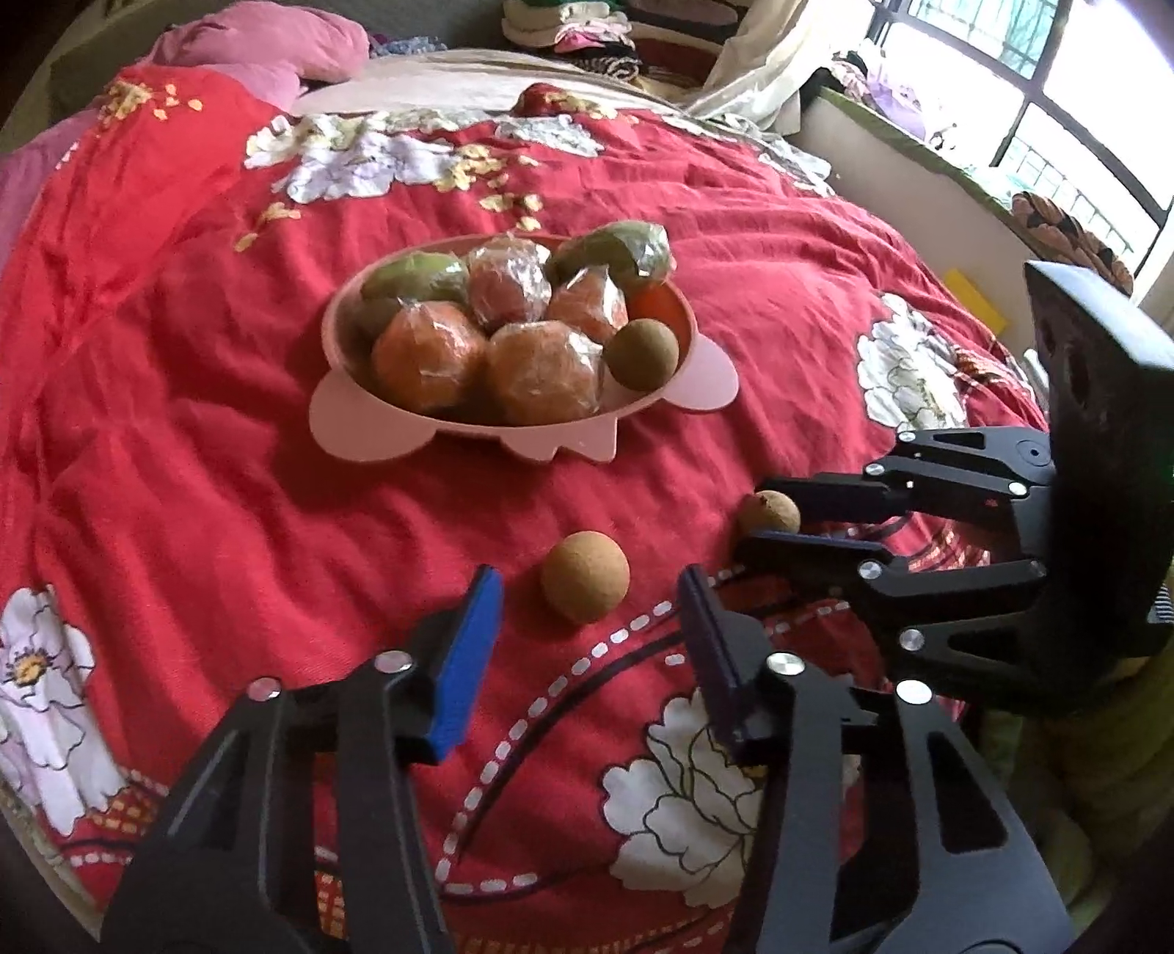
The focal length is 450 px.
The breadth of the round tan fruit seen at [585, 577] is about 3 cm.
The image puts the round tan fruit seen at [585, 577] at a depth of 12 cm.
